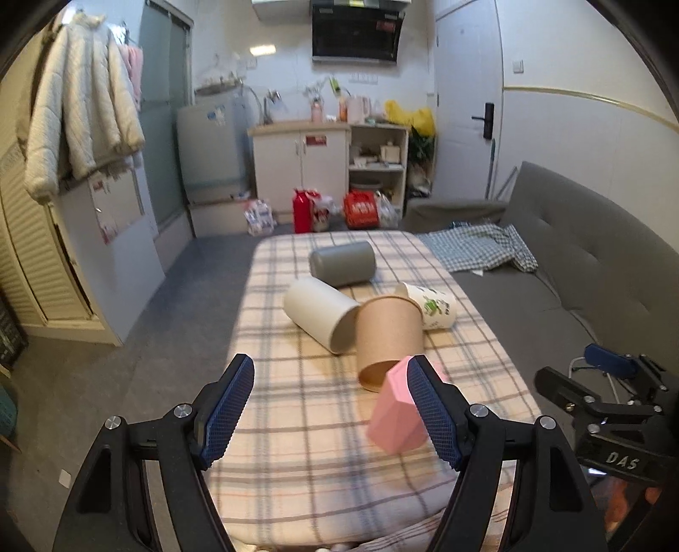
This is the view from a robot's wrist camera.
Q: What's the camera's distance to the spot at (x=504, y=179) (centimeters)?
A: about 113.8 centimeters
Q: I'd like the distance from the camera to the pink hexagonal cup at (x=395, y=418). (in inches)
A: about 7.6 inches
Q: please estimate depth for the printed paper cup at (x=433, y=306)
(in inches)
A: about 13.1 inches
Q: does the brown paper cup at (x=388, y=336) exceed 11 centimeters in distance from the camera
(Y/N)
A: Y
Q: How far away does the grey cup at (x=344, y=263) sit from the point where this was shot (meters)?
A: about 0.423 meters
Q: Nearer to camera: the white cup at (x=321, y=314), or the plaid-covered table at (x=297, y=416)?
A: the plaid-covered table
